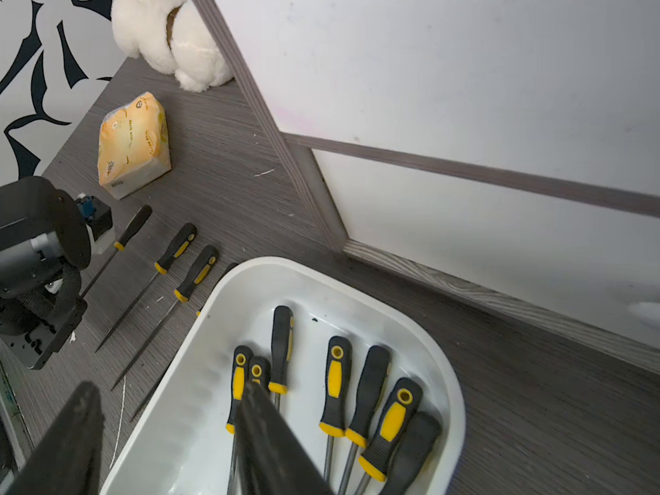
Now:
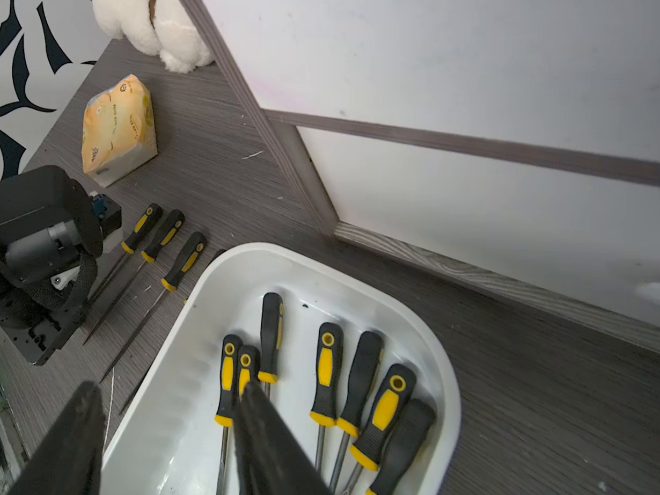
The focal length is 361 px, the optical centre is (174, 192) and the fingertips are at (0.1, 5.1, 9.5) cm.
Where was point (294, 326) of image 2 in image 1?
[304, 339]
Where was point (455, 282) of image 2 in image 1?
[460, 300]
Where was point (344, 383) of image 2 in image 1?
[352, 395]
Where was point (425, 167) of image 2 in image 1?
[432, 190]
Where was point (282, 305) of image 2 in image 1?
[292, 319]
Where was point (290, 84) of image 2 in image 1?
[311, 112]
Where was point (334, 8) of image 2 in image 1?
[352, 50]
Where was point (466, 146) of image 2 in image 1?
[471, 173]
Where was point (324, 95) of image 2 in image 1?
[341, 123]
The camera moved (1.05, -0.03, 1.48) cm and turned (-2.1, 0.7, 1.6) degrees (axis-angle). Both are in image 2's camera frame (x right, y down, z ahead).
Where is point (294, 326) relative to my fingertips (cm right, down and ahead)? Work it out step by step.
Match in image 1: (304, 339)
Lens distortion: small
With the camera's turn undone = (304, 339) rotated by (2.1, -0.7, -1.6) degrees = (301, 320)
Disparity in x = 301 − 294 = 7 px, too small to triangulate
Estimated depth ≈ 28.1 cm
Right of the camera ≈ 9.3 cm
Down from the camera ≈ 9.7 cm
From the fingertips = (right, down, depth) − fingertips = (9.3, 9.7, 28.1) − (0.1, 5.1, 9.5) = (9.2, 4.6, 18.6) cm
Would the fingertips close on that exact spot? no
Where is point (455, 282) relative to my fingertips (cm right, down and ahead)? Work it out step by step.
Match in image 1: (460, 300)
Lens distortion: small
With the camera's turn undone = (460, 300) rotated by (2.1, -0.7, -1.6) degrees = (453, 277)
Disparity in y = 277 − 282 = -5 px, too small to triangulate
Estimated depth ≈ 22.9 cm
Right of the camera ≈ 17.9 cm
Down from the camera ≈ 5.3 cm
From the fingertips = (right, down, depth) − fingertips = (17.9, 5.3, 22.9) − (0.1, 5.1, 9.5) = (17.8, 0.2, 13.4) cm
Would the fingertips close on that exact spot? no
